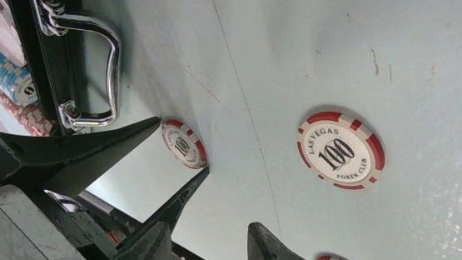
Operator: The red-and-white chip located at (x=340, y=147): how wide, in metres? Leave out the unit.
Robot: 0.04
